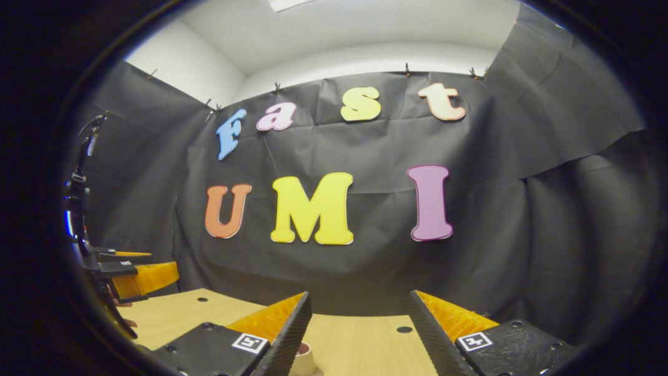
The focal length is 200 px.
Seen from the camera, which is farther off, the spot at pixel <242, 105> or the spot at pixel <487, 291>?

spot at pixel <242, 105>

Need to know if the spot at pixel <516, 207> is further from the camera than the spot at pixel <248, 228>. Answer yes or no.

No.

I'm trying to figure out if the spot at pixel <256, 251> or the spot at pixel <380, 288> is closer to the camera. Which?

spot at pixel <380, 288>

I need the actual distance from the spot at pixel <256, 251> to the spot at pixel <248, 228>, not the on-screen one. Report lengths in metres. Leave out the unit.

0.121

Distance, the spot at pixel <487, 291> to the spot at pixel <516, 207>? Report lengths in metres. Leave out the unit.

0.371

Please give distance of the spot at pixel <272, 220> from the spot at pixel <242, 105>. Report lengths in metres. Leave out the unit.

1.001

